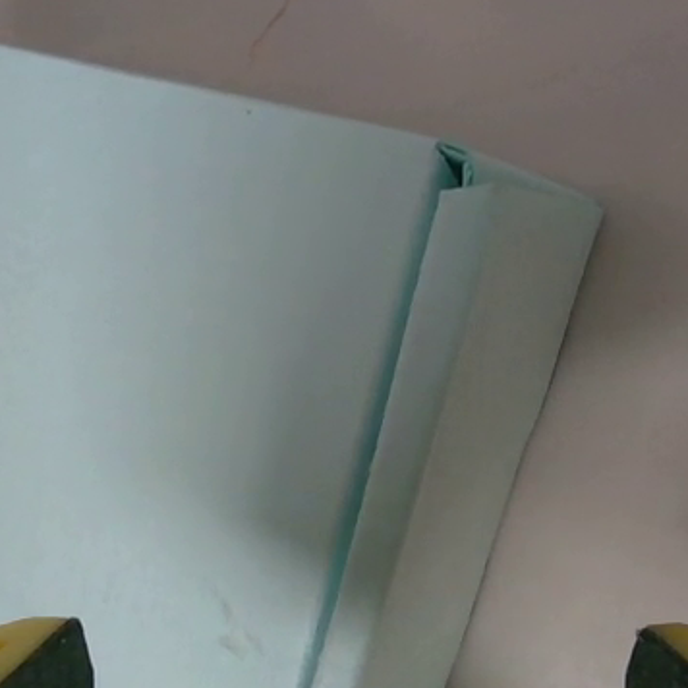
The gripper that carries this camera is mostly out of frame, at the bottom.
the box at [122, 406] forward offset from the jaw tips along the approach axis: 3.9 cm
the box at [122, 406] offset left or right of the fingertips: left by 3.8 cm
